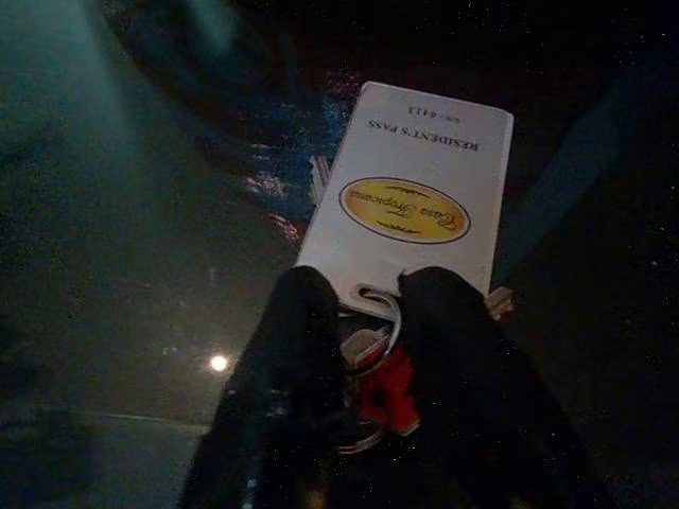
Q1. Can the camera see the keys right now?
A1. Yes

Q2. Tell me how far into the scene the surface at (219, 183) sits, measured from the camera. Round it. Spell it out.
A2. Fourteen centimetres

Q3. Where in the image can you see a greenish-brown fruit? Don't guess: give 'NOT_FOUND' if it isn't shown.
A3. NOT_FOUND

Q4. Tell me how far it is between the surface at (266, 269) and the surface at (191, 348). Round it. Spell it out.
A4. Three centimetres

